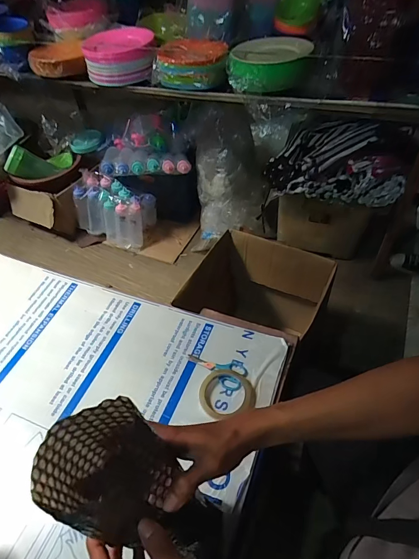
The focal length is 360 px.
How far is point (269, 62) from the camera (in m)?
0.992
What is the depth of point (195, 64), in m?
1.055
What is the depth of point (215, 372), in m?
0.696
